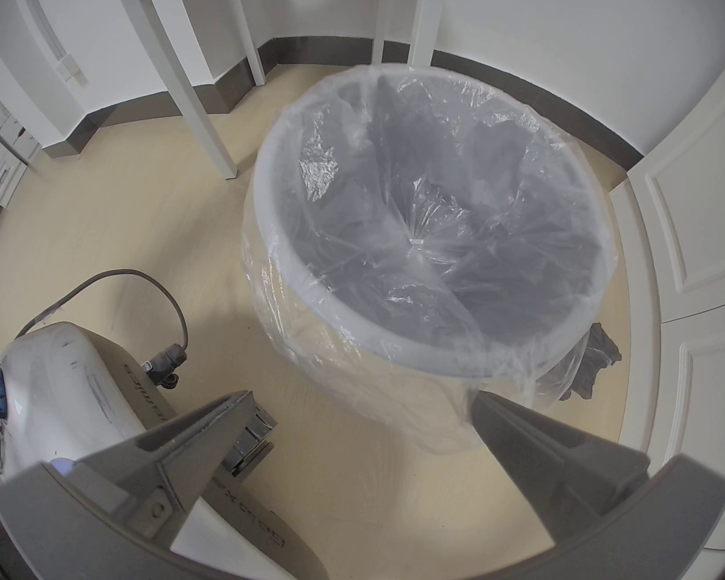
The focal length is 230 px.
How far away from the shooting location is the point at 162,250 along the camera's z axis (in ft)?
1.138

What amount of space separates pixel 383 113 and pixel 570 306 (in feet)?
0.616

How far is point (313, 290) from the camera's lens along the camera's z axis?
0.093 m

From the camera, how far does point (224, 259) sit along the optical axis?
0.346 meters

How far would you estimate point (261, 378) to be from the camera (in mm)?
302

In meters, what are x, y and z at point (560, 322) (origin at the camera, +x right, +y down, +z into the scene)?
(0.101, 0.017, 0.096)

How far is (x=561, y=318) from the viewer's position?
9.8 cm

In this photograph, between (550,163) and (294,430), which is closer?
(550,163)

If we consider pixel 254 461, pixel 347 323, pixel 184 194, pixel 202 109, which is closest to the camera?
pixel 347 323

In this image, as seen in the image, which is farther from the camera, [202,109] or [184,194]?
[184,194]

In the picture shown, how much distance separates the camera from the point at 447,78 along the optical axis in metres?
0.139

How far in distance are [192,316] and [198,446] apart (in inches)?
13.69

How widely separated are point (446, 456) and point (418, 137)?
0.394 metres

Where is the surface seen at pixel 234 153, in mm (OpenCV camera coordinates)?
(-273, -290, 406)

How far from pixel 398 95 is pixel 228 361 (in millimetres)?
382

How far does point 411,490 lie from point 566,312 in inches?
12.78

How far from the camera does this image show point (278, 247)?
3.83 inches

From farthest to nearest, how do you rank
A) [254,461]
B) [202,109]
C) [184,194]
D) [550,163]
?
[184,194]
[202,109]
[254,461]
[550,163]

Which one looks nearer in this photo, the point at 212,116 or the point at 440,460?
the point at 440,460

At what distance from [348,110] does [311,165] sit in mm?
55

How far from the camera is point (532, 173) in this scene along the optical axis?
0.149m

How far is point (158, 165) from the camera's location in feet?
1.320

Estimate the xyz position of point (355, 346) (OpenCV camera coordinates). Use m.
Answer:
(-0.003, 0.023, 0.093)
